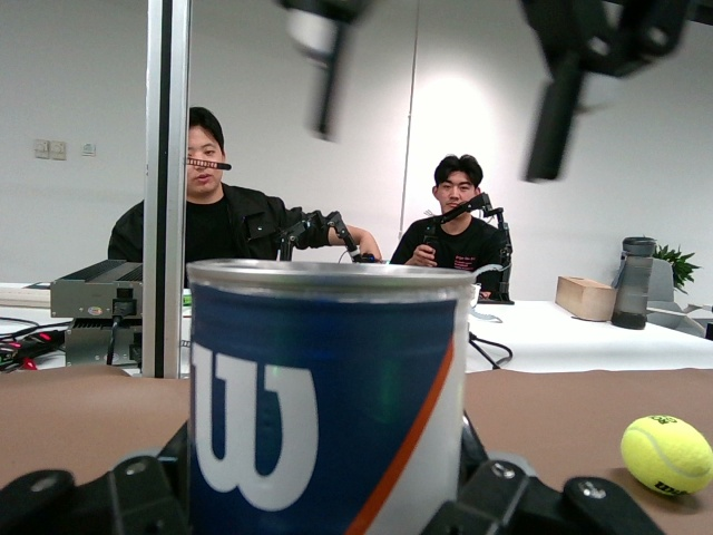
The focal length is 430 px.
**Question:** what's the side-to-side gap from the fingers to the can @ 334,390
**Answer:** I'd say 6 millimeters right.

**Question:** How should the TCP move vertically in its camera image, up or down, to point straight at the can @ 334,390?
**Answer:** Up from the camera's view.

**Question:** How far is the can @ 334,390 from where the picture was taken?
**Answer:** It's roughly 84 millimeters from the lens.

